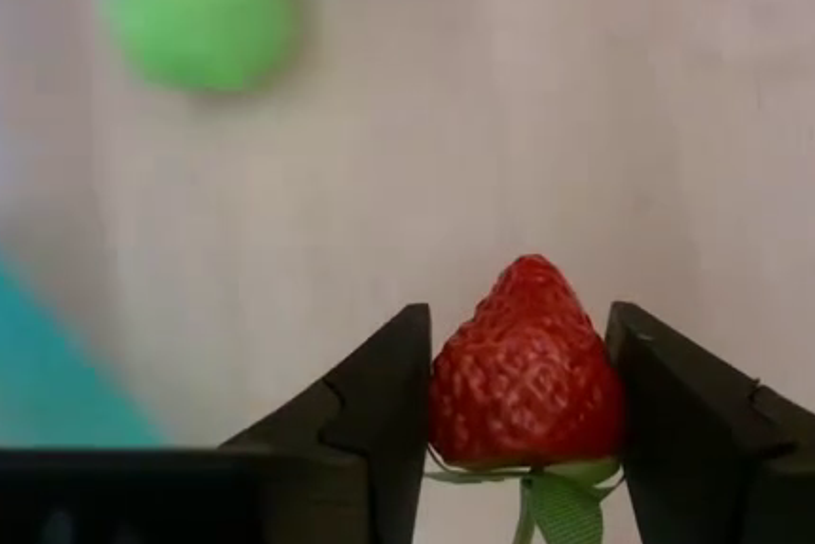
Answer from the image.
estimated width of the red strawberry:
2.4 cm
